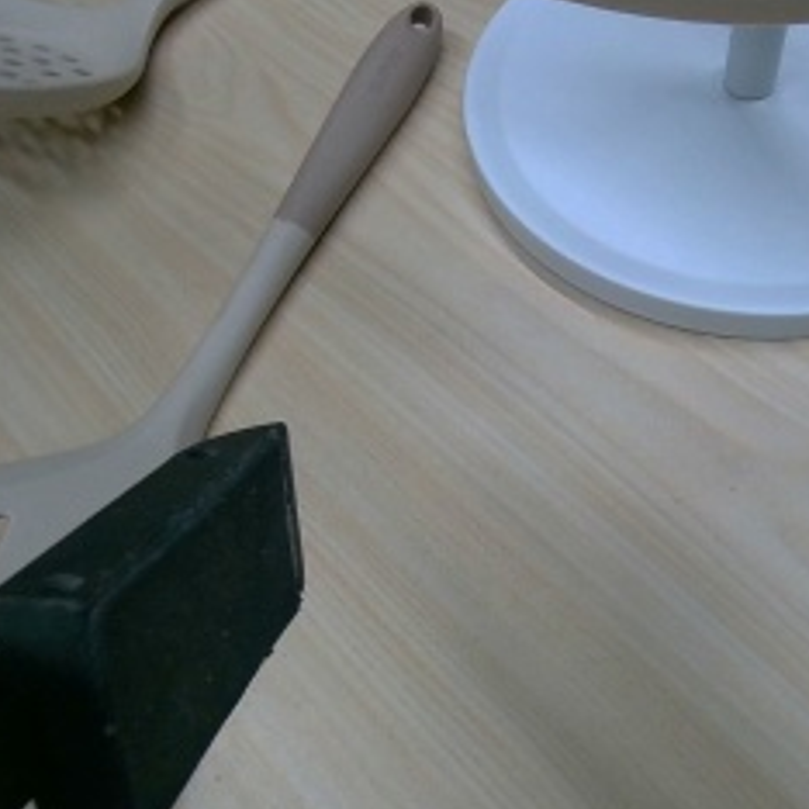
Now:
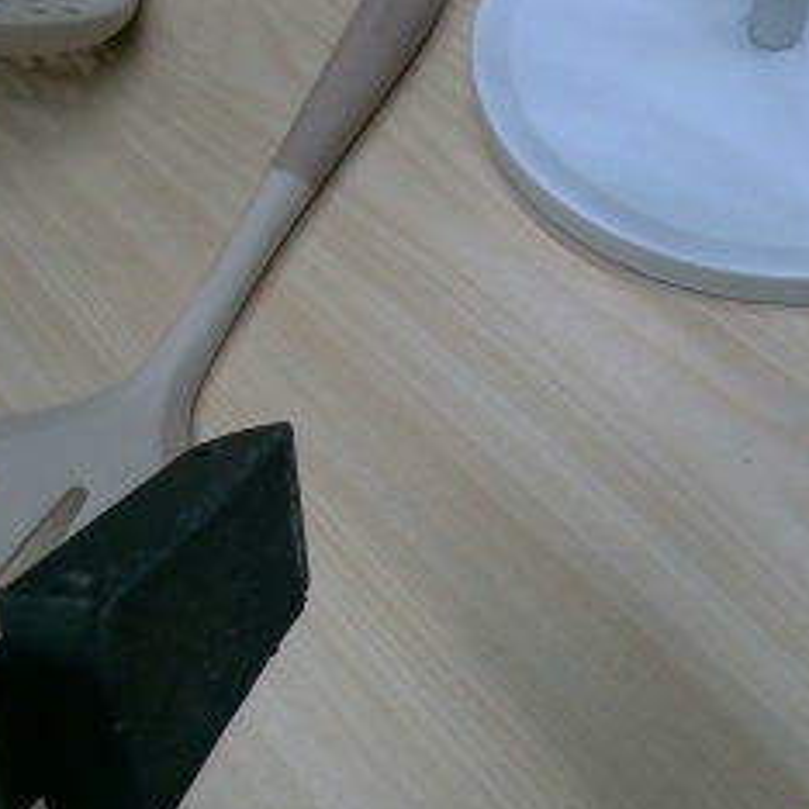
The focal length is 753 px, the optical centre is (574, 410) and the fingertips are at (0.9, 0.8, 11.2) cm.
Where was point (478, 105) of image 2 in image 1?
[471, 155]
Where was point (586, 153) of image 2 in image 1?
[573, 200]
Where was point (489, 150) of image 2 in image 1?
[481, 198]
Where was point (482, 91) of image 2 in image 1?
[474, 142]
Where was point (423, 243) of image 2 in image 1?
[420, 287]
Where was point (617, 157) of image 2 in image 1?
[602, 203]
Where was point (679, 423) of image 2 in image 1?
[667, 454]
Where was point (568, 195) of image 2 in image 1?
[557, 239]
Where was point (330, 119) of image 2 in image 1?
[329, 171]
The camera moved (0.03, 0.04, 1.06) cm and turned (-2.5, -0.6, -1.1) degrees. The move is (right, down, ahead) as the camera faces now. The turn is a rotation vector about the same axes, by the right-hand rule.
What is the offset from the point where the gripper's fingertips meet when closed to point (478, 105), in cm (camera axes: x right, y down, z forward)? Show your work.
Same point in image 1: (471, 155)
Lens distortion: small, but the shift is too small to rely on once the turn is undone
Estimated depth: about 26.0 cm
Right of the camera = (x - centre x) * depth / focal length = (478 - 574) * 26.0 / 753 = -3.3 cm
Down from the camera = (y - centre y) * depth / focal length = (105 - 410) * 26.0 / 753 = -10.5 cm
From the fingertips = (right, down, depth) - fingertips = (-3.3, -10.5, 26.0) - (0.9, 0.8, 11.2) = (-4.2, -11.3, 14.8) cm
Between the fingers? no
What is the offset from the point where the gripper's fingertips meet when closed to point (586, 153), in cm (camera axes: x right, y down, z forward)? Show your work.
Same point in image 1: (573, 200)
Lens distortion: small, but the shift is too small to rely on once the turn is undone
Estimated depth: about 23.8 cm
Right of the camera = (x - centre x) * depth / focal length = (586 - 574) * 23.8 / 753 = 0.4 cm
Down from the camera = (y - centre y) * depth / focal length = (153 - 410) * 23.8 / 753 = -8.1 cm
From the fingertips = (right, down, depth) - fingertips = (0.4, -8.1, 23.8) - (0.9, 0.8, 11.2) = (-0.5, -8.9, 12.6) cm
Between the fingers? no
